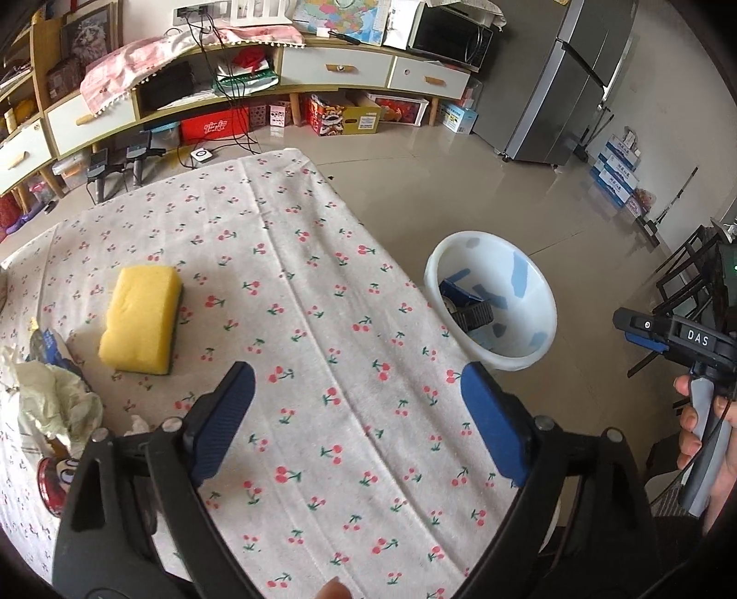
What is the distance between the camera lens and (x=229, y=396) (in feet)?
0.277

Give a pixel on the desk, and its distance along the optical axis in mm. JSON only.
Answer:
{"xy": [322, 286], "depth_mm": 247}

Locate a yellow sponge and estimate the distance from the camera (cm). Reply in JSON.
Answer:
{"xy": [140, 317], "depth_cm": 16.7}

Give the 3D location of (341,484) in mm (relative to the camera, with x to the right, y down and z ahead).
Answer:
(-11, 132, 160)

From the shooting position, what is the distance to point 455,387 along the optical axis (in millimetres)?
220

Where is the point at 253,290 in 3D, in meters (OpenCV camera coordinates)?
(-0.089, 0.001, 0.232)

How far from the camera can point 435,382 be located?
22.1cm

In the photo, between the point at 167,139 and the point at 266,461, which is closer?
the point at 266,461

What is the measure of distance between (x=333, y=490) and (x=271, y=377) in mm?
94

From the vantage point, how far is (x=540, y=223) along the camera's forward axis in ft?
3.318

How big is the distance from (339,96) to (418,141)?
1.381 feet

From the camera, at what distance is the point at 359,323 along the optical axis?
236mm

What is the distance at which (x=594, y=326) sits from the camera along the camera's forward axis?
2.450 ft

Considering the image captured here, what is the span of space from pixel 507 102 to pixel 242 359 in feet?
5.390

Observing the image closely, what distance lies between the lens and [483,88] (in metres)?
1.177

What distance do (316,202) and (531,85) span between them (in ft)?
4.701

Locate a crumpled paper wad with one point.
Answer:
(55, 396)

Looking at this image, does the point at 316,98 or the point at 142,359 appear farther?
the point at 316,98

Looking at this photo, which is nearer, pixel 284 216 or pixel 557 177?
pixel 284 216

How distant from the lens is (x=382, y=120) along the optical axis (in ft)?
3.948
